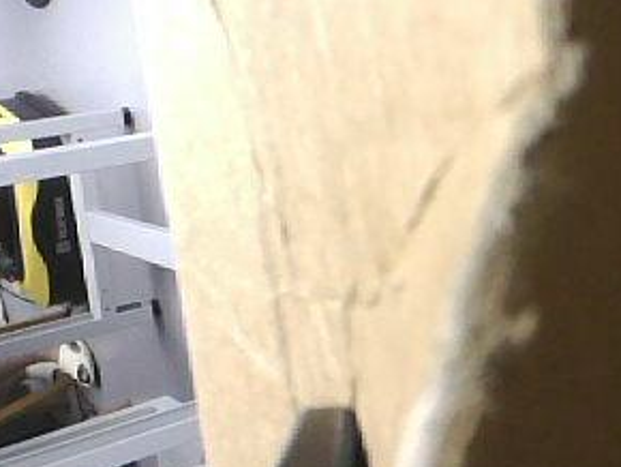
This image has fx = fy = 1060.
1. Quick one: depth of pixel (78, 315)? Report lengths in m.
3.064 m.
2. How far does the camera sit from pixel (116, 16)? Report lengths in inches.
109.6 in.
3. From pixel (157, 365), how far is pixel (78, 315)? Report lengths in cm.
34.5 cm.
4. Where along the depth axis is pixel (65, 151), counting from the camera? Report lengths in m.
1.932 m.
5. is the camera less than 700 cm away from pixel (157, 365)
Yes.
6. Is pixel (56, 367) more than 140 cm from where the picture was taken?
Yes.
